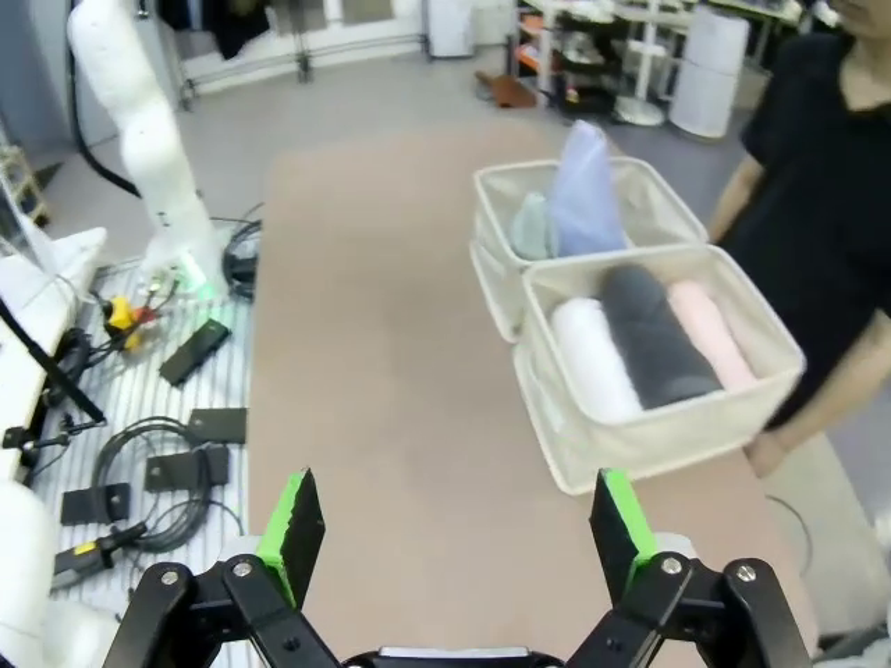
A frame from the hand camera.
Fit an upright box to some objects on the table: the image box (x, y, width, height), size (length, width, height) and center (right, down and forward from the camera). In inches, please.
1. beige fabric storage bin: [514, 245, 289, 249]; [11.9, 9.1, 5.7]; [9.5, 1.2, 21.9] in

